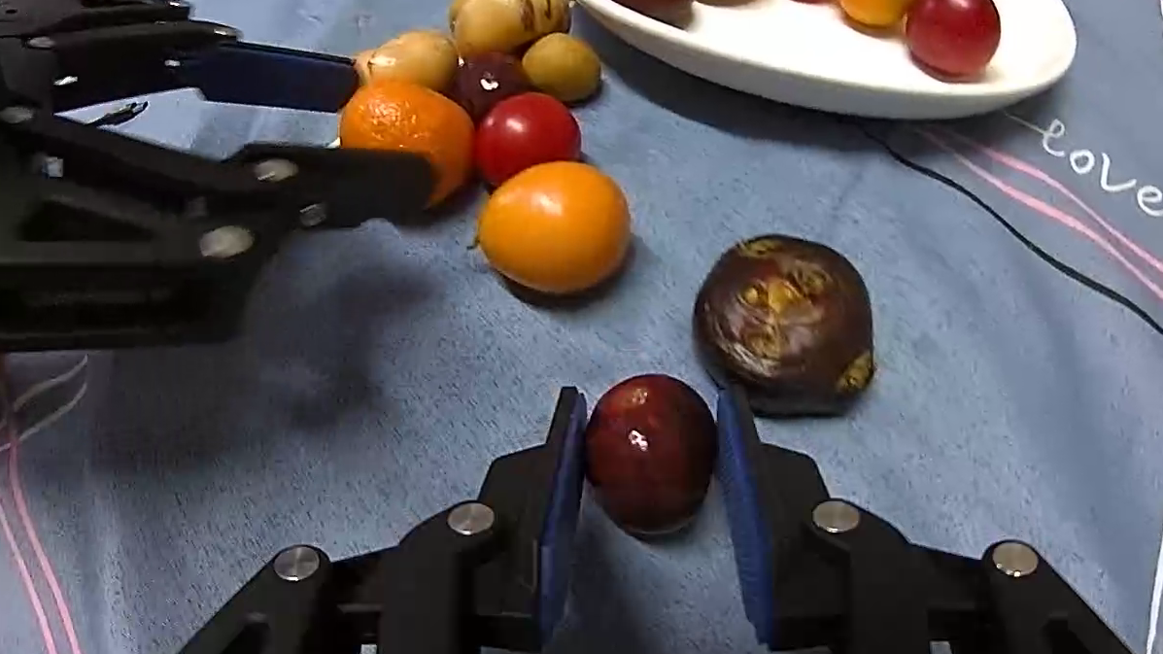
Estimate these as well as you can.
- If this photo were rotated 90 degrees counterclockwise, would the smooth orange fruit @ (x=556, y=225) end up above or below the brown mangosteen?
- below
- Suppose the smooth orange fruit @ (x=556, y=225) and the brown mangosteen swapped spots. In the image, which side of the smooth orange fruit @ (x=556, y=225) would the brown mangosteen then be on: right or left?
- left
